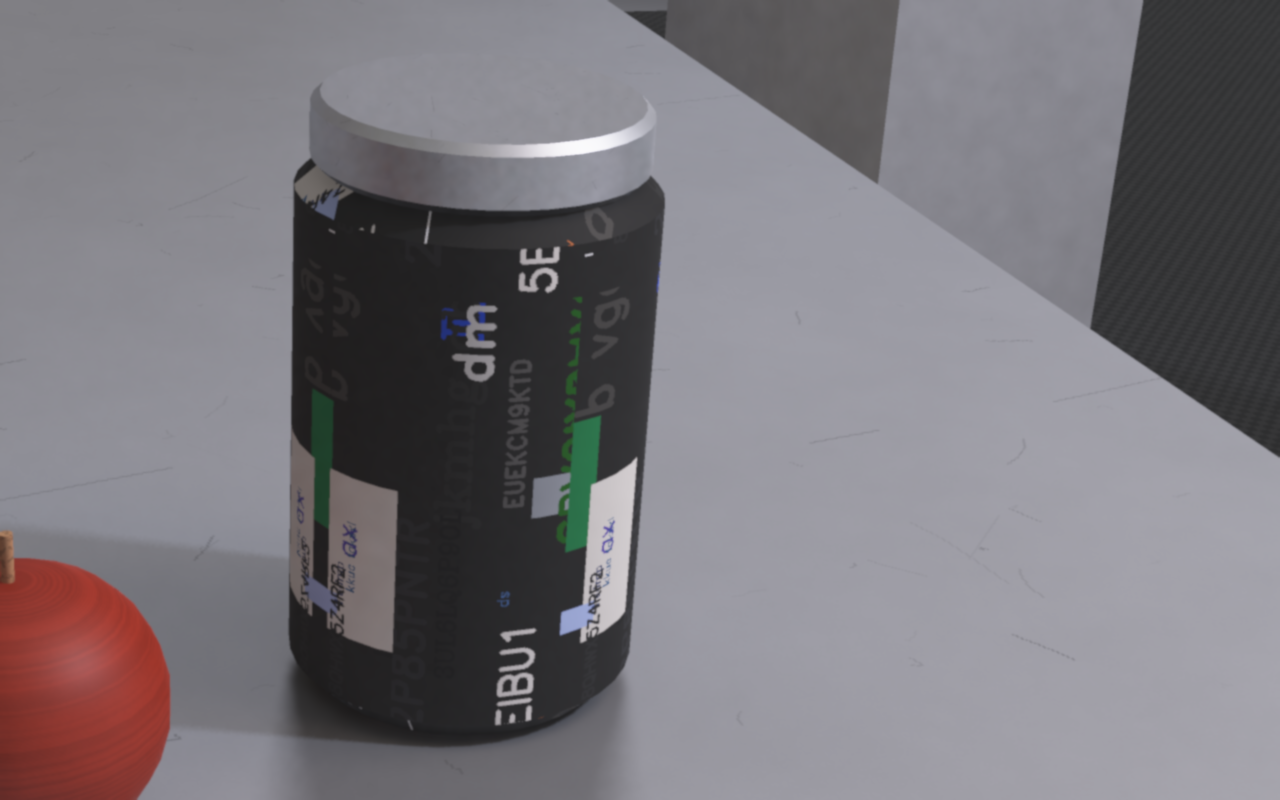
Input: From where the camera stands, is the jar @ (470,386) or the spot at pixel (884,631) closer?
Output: The jar @ (470,386).
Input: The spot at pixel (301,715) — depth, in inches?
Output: 19.6in.
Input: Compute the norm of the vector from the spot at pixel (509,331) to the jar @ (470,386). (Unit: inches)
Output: 0.6in.
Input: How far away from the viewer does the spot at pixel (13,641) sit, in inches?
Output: 16.4in.
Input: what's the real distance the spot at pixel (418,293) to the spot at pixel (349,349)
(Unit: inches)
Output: 0.9in.
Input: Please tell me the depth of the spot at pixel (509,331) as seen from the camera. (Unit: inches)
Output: 17.8in.
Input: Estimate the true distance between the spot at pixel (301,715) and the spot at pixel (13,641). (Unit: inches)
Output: 3.7in.
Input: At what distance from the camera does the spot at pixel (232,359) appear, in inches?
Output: 26.8in.
